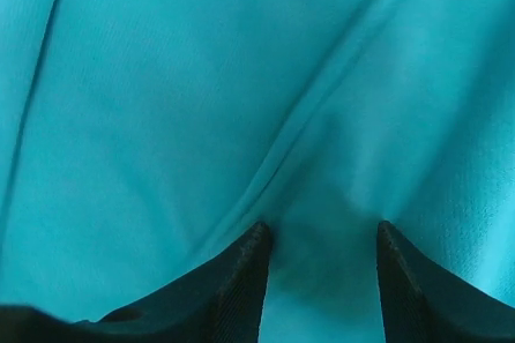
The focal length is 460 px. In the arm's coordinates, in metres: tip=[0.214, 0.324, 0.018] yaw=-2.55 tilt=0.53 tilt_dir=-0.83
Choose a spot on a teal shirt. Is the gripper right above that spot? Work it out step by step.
Teal shirt: pixel (460, 66)
Going straight down, the gripper lands at: (321, 230)
Gap right in the picture: about 0.040 m
Gap up in the picture: about 0.054 m
Picture right, in the arm's axes = (cos(yaw), sin(yaw)) = (cos(-2.55), sin(-2.55)) = (-0.830, -0.558)
Picture up, in the arm's axes = (-sin(yaw), cos(yaw)) = (0.558, -0.830)
Move = gap right * picture right + gap up * picture up = 0.040 * (-0.830, -0.558) + 0.054 * (0.558, -0.830) = (-0.003, -0.067) m
New position = tip + move = (0.214, 0.324) + (-0.003, -0.067) = (0.211, 0.257) m
Distance to move = sqrt((-0.003)^2 + (-0.067)^2) = 0.067 m
Lined up (within 0.02 m)? 0.067 >= 0.02, so no
